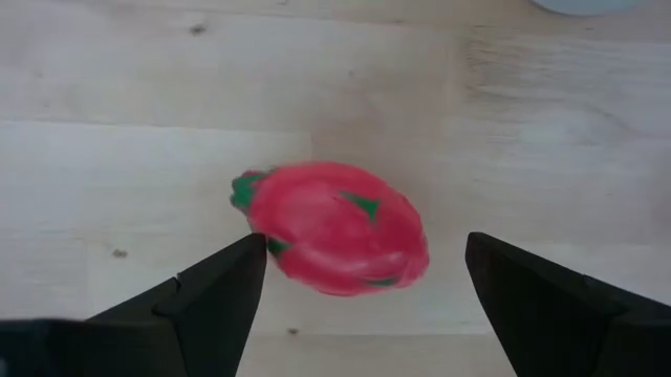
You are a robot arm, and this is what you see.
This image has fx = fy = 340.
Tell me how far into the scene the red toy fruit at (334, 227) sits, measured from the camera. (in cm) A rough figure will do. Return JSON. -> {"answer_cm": 11}
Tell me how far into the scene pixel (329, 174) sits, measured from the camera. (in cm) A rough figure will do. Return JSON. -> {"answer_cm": 12}
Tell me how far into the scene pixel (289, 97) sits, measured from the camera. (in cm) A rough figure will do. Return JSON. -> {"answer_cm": 14}
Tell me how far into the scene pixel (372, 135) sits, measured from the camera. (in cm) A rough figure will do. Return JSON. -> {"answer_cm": 15}
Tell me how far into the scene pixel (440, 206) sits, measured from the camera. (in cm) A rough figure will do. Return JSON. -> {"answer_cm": 15}
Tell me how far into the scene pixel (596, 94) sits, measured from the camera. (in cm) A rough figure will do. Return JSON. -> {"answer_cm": 15}
